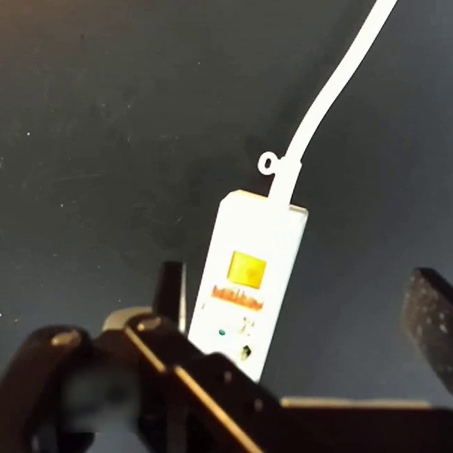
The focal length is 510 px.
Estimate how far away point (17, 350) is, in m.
0.428
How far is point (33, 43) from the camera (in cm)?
35.8
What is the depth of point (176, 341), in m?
0.114
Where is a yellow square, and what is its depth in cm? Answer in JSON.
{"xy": [245, 267], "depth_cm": 32.6}
